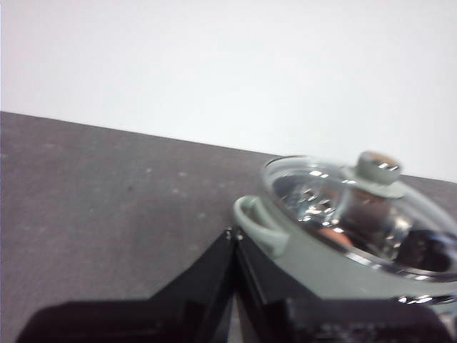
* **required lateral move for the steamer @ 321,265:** right
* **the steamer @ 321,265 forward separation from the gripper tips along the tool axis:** 12.7 centimeters
